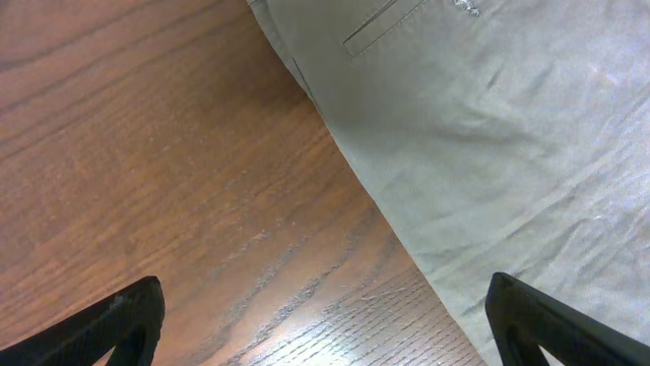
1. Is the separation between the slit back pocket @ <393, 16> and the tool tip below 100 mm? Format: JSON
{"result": false}
